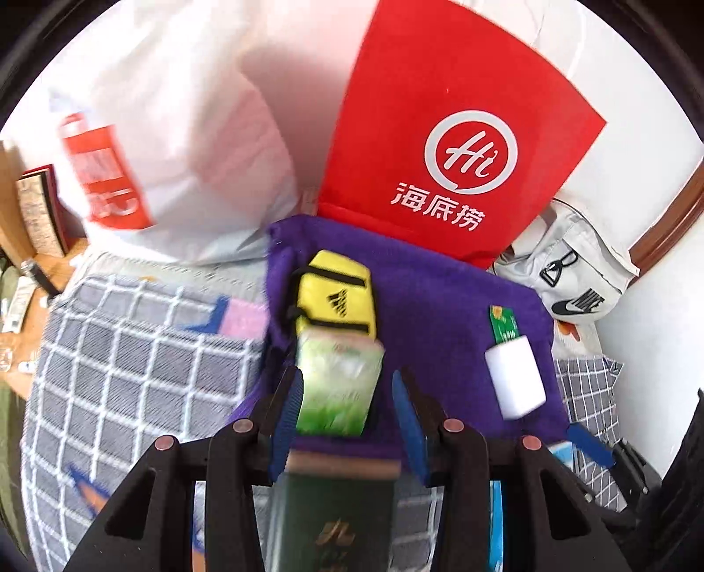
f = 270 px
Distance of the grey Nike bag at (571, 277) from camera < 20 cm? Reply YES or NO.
NO
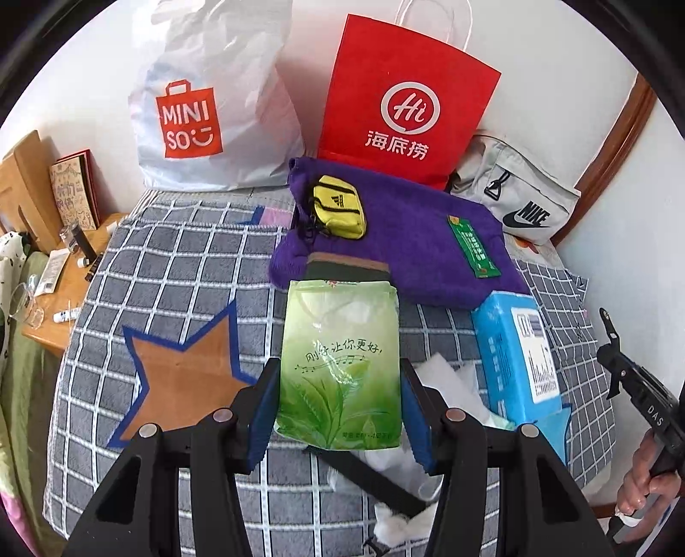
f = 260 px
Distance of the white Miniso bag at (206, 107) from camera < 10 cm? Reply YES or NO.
NO
